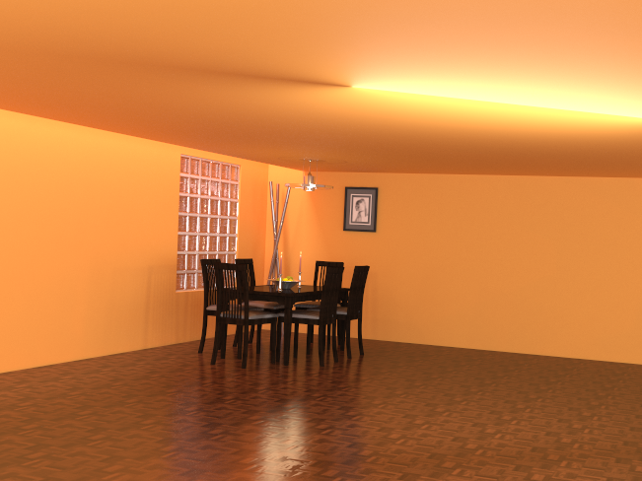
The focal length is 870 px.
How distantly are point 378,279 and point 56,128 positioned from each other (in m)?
3.69

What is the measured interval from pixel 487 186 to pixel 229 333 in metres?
2.97

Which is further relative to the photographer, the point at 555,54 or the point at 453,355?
the point at 453,355

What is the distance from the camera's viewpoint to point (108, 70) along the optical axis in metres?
3.89

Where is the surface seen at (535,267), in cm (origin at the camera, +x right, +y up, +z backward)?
(205, -26, -829)

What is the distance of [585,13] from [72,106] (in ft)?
11.3

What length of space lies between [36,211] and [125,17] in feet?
12.4

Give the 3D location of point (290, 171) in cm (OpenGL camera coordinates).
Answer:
(-32, 74, -939)

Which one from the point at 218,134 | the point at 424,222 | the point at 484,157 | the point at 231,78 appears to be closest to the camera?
the point at 231,78

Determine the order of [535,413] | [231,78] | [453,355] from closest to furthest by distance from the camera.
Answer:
1. [231,78]
2. [535,413]
3. [453,355]

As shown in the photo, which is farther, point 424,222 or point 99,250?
point 424,222

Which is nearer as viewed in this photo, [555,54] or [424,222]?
[555,54]

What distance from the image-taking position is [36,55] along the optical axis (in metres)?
3.65

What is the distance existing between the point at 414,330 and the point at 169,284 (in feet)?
8.28

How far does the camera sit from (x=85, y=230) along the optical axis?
6.83m

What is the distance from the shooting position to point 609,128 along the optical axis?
15.8ft

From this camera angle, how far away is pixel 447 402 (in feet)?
18.4

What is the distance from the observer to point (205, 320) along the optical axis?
7429 millimetres

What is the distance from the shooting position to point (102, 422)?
4.67 metres

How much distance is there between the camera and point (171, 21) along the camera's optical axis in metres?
2.91

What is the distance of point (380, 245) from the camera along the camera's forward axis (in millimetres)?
8956

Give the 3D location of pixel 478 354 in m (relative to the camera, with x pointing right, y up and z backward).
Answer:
(1.49, -1.07, -8.12)

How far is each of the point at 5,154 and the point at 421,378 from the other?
334 centimetres
